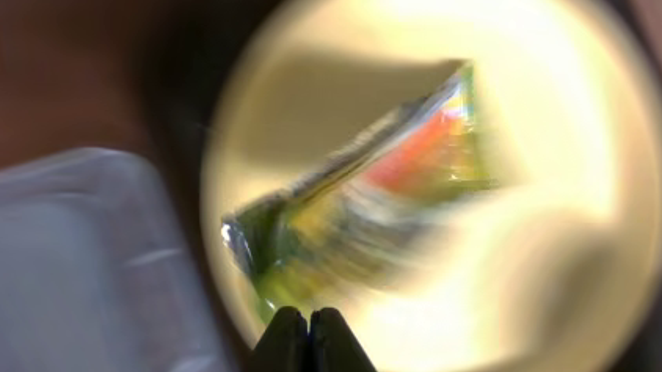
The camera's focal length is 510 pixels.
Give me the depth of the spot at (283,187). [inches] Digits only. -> 7.7
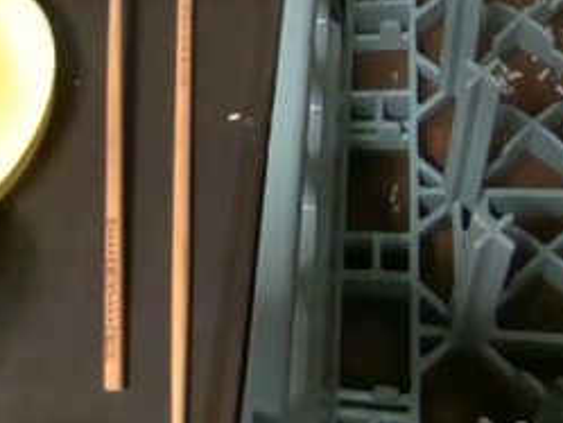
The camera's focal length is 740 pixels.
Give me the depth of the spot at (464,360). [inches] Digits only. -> 10.6
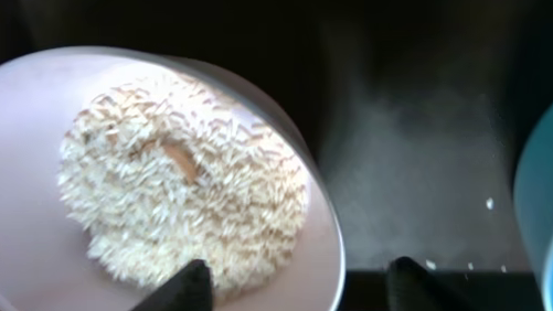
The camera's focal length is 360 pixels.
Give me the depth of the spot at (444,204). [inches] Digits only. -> 5.4
